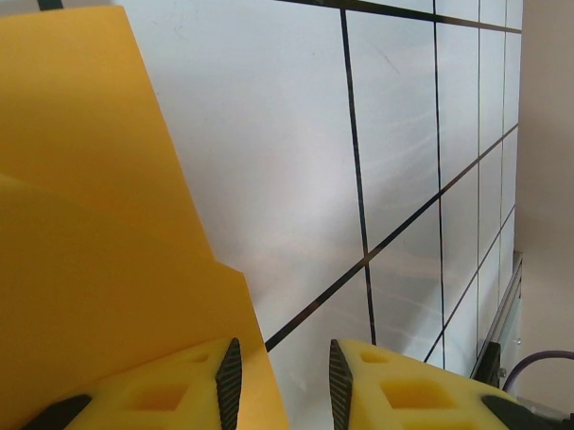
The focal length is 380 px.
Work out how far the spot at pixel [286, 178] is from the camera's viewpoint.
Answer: Around 11.6 cm.
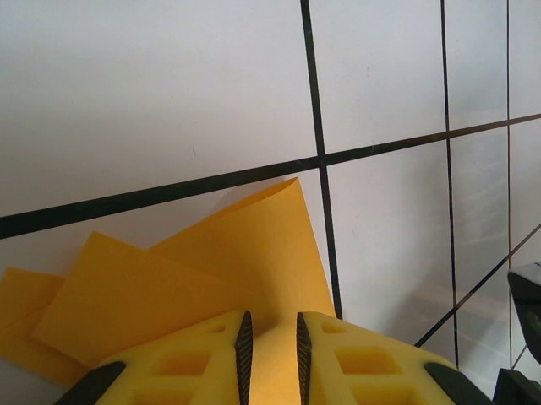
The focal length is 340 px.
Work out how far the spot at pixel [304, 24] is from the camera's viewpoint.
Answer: Around 10.6 cm.
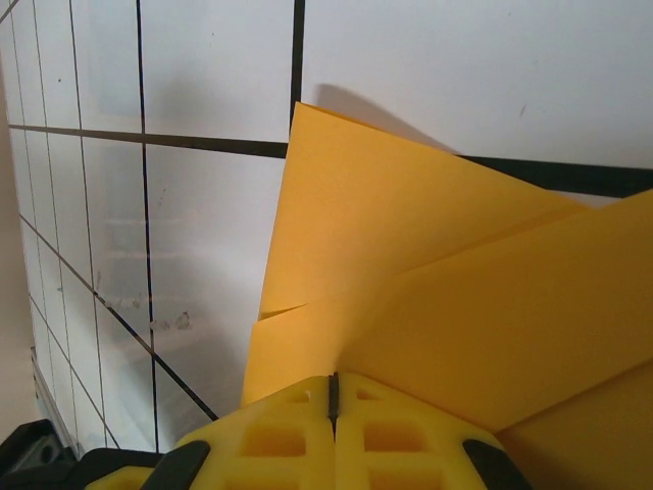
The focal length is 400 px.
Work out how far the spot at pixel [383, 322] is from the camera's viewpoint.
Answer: Around 8.1 cm.
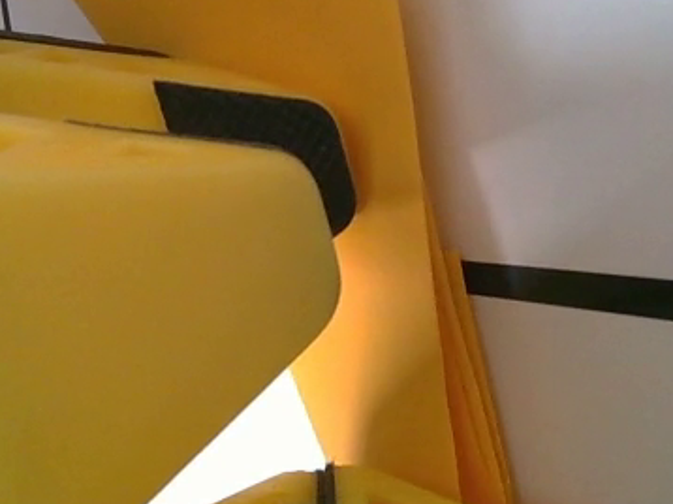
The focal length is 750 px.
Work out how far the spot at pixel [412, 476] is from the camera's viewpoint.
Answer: Around 9.6 cm.
